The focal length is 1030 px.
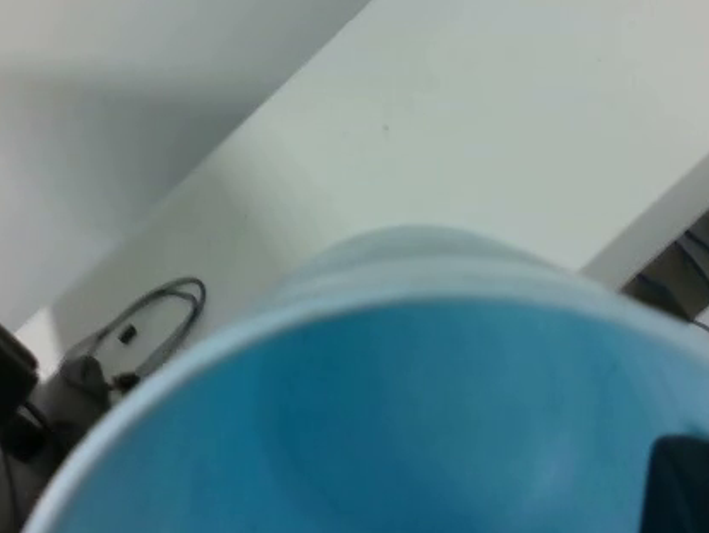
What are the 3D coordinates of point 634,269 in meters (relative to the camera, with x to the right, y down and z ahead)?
(0.150, 0.002, 0.563)

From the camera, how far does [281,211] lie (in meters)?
0.786

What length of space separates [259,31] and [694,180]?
559 millimetres

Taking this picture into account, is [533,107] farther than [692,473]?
Yes

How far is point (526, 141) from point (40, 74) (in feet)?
1.662

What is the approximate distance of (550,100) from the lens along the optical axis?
0.658 metres

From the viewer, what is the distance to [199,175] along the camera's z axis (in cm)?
92.8

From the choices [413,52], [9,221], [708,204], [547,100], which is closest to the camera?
[708,204]

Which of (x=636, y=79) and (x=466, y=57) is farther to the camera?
(x=466, y=57)

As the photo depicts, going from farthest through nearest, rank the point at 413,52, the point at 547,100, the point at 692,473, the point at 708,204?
1. the point at 413,52
2. the point at 547,100
3. the point at 708,204
4. the point at 692,473

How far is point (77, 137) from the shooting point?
3.239 feet

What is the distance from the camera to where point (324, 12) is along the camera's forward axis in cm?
101.8

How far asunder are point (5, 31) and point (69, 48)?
5.7 centimetres

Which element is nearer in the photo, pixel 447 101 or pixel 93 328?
pixel 447 101

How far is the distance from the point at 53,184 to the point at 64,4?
17.9 cm

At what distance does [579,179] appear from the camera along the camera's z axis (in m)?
0.595

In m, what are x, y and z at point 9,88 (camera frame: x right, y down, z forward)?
(-0.318, -0.165, 0.940)

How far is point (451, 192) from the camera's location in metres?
0.663

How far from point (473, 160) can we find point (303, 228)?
14.4 cm

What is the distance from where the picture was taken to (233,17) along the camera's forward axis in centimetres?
98.8

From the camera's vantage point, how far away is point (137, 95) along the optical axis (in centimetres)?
98.9

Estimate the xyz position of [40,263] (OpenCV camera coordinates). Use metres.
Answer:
(-0.317, -0.003, 1.036)

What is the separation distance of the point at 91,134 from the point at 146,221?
12.1cm
